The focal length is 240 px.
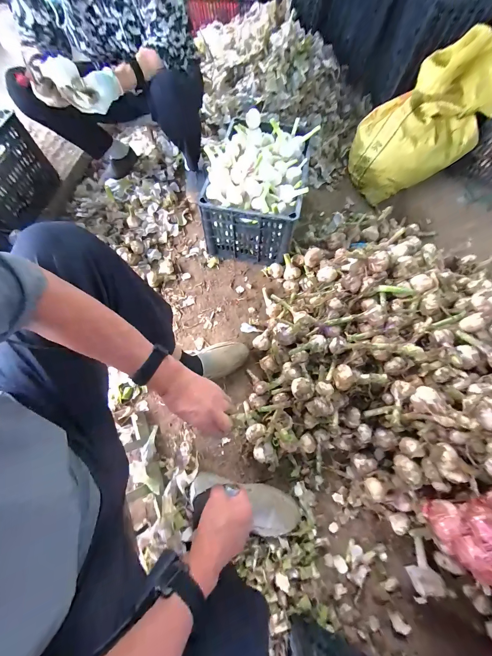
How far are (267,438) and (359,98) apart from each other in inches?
64.81

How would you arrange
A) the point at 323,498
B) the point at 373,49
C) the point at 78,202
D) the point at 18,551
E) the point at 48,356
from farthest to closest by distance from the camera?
the point at 373,49
the point at 78,202
the point at 323,498
the point at 48,356
the point at 18,551

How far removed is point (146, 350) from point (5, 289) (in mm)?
168

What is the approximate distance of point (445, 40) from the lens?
0.92 m

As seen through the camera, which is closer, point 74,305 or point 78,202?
point 74,305

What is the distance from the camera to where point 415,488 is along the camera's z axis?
1.845ft

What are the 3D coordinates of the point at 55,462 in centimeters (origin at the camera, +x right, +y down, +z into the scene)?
(-20.9, 14.9, 27.0)

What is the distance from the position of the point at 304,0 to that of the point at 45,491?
186.5 cm

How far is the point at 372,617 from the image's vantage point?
56.2cm

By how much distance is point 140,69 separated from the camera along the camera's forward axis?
2.102 feet

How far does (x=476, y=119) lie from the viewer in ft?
3.02

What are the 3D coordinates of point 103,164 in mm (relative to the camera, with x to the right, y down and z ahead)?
(-628, -717, 1075)

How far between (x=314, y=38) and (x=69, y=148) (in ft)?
3.69

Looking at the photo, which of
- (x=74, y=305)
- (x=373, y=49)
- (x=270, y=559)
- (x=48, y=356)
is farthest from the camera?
(x=373, y=49)

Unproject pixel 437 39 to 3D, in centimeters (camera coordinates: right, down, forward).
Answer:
(72.7, -109.7, 92.9)

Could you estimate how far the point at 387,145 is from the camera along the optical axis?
0.91m

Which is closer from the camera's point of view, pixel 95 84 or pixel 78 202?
pixel 95 84

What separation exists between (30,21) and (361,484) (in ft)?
5.05

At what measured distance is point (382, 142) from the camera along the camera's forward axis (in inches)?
35.99

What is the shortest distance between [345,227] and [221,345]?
0.67 meters

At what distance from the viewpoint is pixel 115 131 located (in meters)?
1.18

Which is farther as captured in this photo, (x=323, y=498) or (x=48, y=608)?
(x=323, y=498)

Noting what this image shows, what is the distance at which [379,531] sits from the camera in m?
0.62
